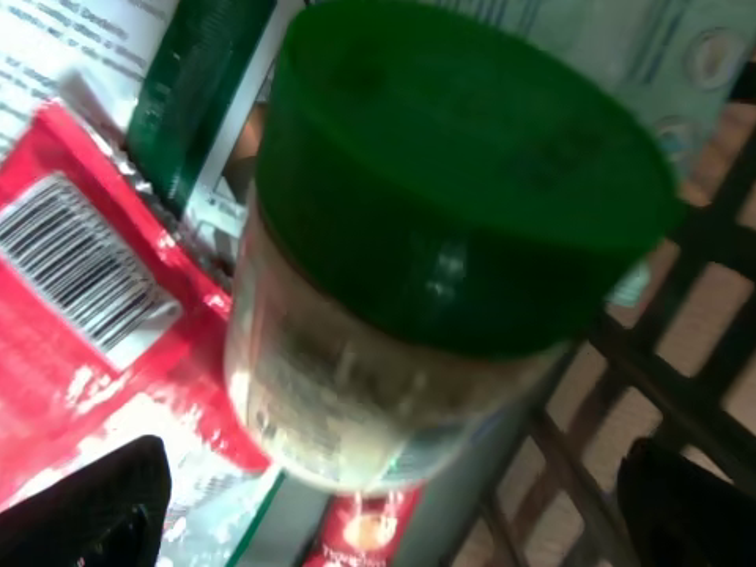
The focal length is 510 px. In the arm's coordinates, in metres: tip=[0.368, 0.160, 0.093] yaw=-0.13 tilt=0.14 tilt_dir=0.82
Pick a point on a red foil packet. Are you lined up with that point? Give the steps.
Red foil packet: pixel (57, 315)
Going straight down, the gripper lands at: (386, 465)
Offset right in the image: about -0.074 m
Offset up in the image: about 0.017 m
Image right, in the arm's axes = (cos(yaw), sin(yaw)) = (cos(-0.13), sin(-0.13)) = (0.992, -0.130)
Image up, in the arm's axes = (-sin(yaw), cos(yaw)) = (0.130, 0.992)
Move = offset right * image right + offset up * image up = -0.074 * (0.992, -0.130) + 0.017 * (0.130, 0.992) = (-0.071, 0.026) m
Goal = tip + move = (0.368, 0.160) + (-0.071, 0.026) = (0.297, 0.186) m
Length of the move = sqrt((-0.071)^2 + 0.026^2) = 0.076 m
Lined up (within 0.02 m)? 0.076 >= 0.02, so no
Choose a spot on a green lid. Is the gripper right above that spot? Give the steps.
Green lid: pixel (462, 244)
Going straight down, the gripper lands at: (386, 465)
Offset right in the image: about 0.008 m
Offset up in the image: about 0.047 m
Image right, in the arm's axes = (cos(yaw), sin(yaw)) = (cos(-0.13), sin(-0.13)) = (0.992, -0.130)
Image up, in the arm's axes = (-sin(yaw), cos(yaw)) = (0.130, 0.992)
Move = offset right * image right + offset up * image up = 0.008 * (0.992, -0.130) + 0.047 * (0.130, 0.992) = (0.014, 0.046) m
Goal = tip + move = (0.368, 0.160) + (0.014, 0.046) = (0.382, 0.206) m
Length of the move = sqrt(0.014^2 + 0.046^2) = 0.048 m
Lined up (within 0.02 m)? 0.048 >= 0.02, so no
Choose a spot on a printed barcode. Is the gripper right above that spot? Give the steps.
Printed barcode: pixel (49, 233)
Going straight down, the gripper lands at: (386, 465)
Offset right in the image: about -0.074 m
Offset up in the image: about 0.035 m
Image right, in the arm's axes = (cos(yaw), sin(yaw)) = (cos(-0.13), sin(-0.13)) = (0.992, -0.130)
Image up, in the arm's axes = (-sin(yaw), cos(yaw)) = (0.130, 0.992)
Move = offset right * image right + offset up * image up = -0.074 * (0.992, -0.130) + 0.035 * (0.130, 0.992) = (-0.069, 0.044) m
Goal = tip + move = (0.368, 0.160) + (-0.069, 0.044) = (0.299, 0.204) m
Length of the move = sqrt((-0.069)^2 + 0.044^2) = 0.082 m
Lined up (within 0.02 m)? 0.082 >= 0.02, so no
